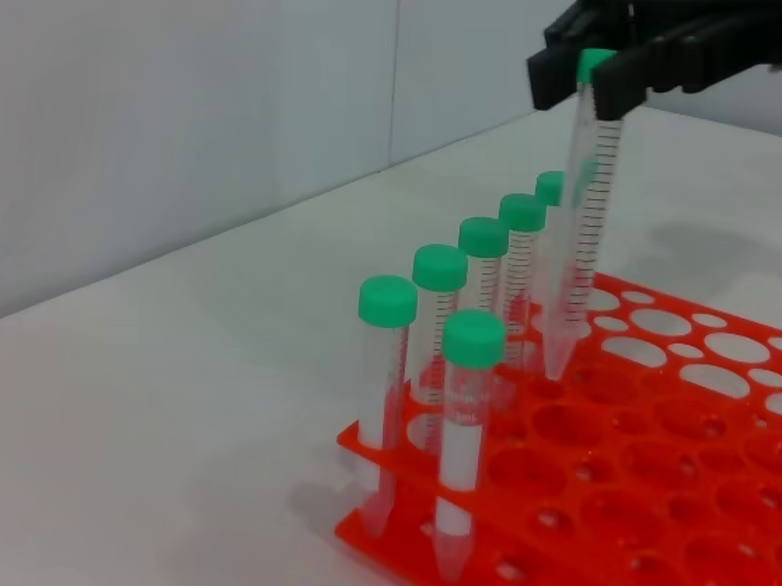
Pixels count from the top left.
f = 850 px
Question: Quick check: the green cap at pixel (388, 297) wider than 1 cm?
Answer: yes

